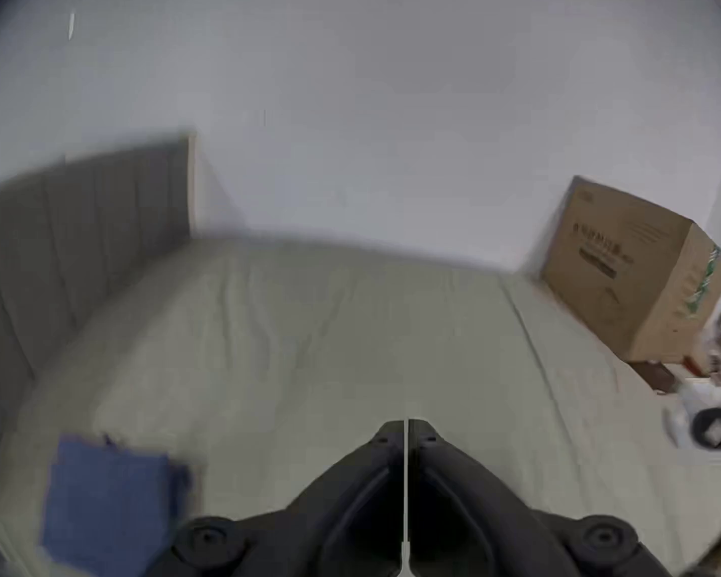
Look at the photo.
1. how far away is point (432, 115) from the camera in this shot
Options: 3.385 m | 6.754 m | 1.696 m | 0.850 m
0.850 m
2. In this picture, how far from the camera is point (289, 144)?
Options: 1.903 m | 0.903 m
0.903 m
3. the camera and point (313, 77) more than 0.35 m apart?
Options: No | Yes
Yes
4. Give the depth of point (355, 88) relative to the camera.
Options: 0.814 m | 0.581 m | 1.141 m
0.814 m
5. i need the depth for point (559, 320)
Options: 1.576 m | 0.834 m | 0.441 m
0.834 m
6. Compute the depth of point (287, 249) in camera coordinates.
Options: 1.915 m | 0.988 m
0.988 m
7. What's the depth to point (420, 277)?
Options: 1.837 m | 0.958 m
0.958 m
